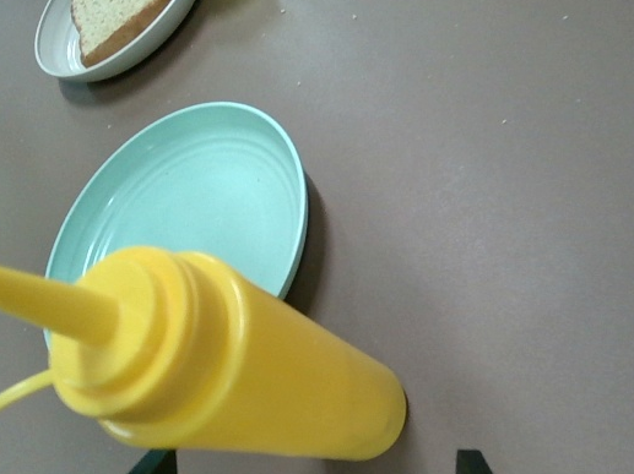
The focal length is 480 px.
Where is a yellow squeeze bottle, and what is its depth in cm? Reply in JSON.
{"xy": [173, 352], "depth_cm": 8.9}
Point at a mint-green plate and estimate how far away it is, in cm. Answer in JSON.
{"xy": [209, 180], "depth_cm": 31.9}
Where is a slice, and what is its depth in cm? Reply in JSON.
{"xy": [110, 18], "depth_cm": 42.2}
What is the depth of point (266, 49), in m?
0.355
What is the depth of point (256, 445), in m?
0.124
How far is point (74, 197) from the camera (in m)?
0.388
